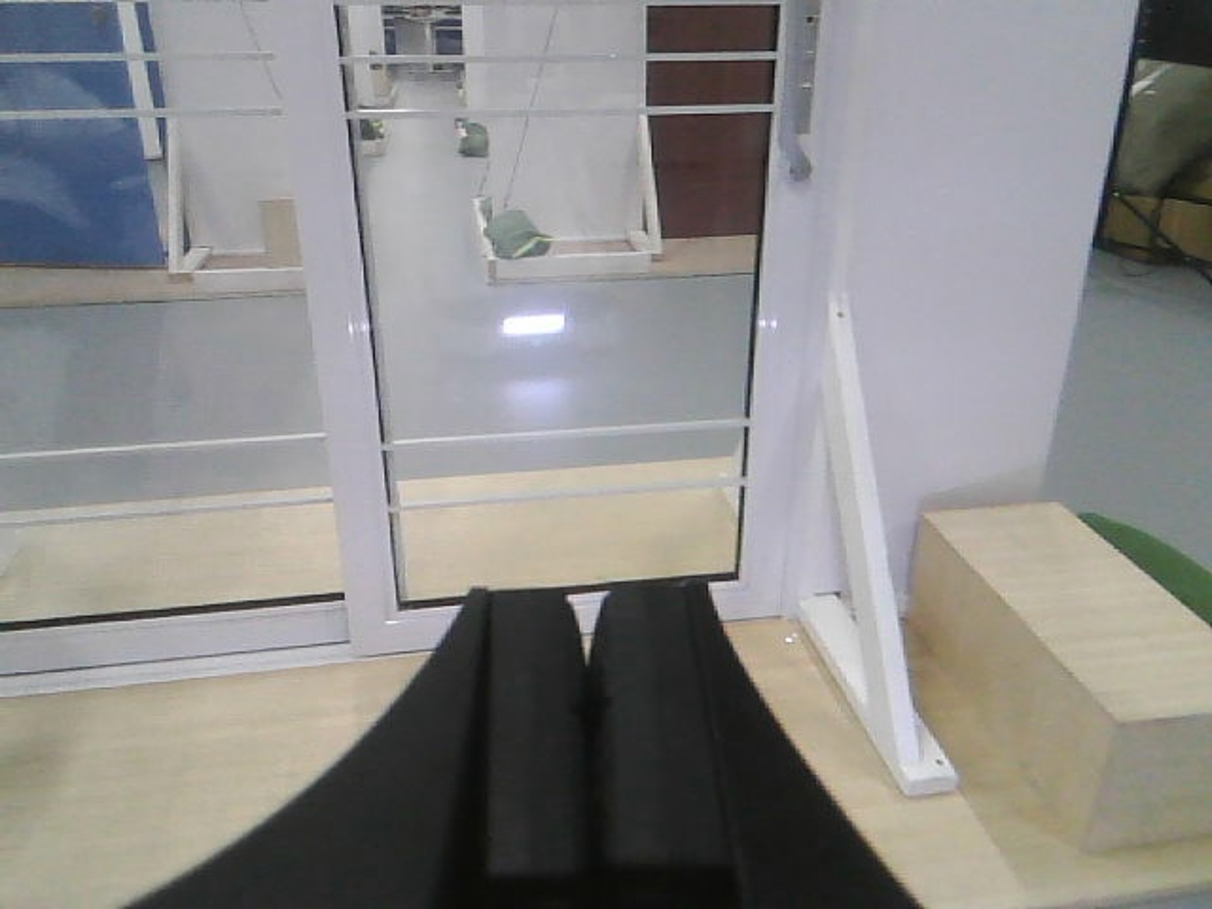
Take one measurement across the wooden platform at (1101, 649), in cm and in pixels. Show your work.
Actual size ≈ 29.7 cm
Endpoints: (991, 730), (1172, 598)
Apparent size = √((1172 - 991)² + (730 - 598)²) = 224 px
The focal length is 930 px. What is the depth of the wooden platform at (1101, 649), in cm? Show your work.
Distance = focal length × actual size / apparent size = 930 × 29.7 / 224 = 123.3 cm
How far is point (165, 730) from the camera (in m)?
1.332
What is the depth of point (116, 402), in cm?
128.4
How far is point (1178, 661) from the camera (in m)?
1.151
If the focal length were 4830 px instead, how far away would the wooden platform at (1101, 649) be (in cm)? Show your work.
Distance = focal length × actual size / apparent size = 4830 × 29.7 / 224 = 640.4 cm
